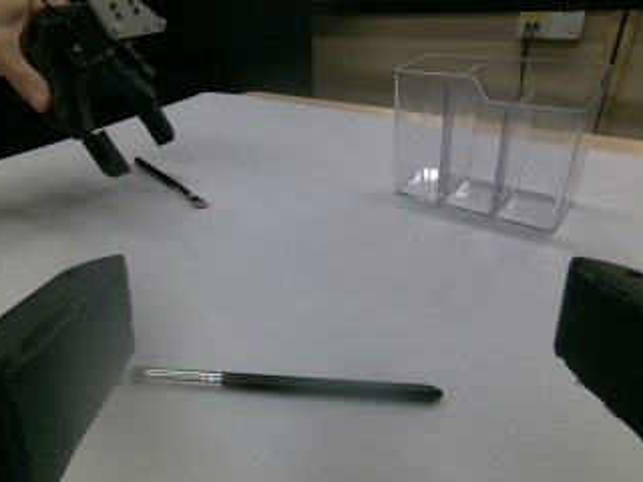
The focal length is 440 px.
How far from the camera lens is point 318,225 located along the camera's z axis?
0.337 meters

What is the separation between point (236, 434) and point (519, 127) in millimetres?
246

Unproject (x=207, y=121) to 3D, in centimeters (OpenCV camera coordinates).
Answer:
(-15.5, -16.3, 58.8)

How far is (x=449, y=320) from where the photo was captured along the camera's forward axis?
24.2 centimetres

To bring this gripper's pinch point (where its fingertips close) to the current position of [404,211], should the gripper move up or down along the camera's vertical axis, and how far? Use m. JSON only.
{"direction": "up", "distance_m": 0.029}

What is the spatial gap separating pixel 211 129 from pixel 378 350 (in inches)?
16.66

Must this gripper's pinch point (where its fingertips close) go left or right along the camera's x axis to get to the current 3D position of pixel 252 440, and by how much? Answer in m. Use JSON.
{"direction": "left", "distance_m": 0.034}

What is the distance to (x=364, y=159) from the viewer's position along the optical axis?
438mm

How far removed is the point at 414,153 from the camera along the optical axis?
0.342 metres

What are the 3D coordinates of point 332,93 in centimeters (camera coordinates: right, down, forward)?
(4.6, -64.0, 189.1)

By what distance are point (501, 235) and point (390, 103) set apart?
5.083 feet

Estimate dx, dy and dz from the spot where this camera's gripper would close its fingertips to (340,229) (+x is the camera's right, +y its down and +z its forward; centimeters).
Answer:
(1.0, -1.5, 21.7)

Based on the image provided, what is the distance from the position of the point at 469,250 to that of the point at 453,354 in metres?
0.097

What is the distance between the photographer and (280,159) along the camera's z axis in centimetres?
45.4

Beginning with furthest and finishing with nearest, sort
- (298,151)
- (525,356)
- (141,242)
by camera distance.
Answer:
(298,151), (141,242), (525,356)

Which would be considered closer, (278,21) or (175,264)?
(175,264)

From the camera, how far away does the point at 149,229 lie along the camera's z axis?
0.349 m

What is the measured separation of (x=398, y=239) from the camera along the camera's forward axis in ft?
1.028

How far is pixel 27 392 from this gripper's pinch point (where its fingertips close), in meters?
0.073

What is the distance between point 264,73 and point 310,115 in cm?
89.1

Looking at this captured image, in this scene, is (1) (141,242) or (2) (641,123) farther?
(2) (641,123)

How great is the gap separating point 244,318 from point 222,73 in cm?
116.2

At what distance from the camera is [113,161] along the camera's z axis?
0.355 m

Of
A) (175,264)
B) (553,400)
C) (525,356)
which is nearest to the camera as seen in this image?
(553,400)

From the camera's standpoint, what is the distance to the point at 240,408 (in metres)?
0.202

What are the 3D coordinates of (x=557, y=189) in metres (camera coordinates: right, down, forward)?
(0.153, -0.033, 0.289)

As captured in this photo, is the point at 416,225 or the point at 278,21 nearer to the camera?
the point at 416,225
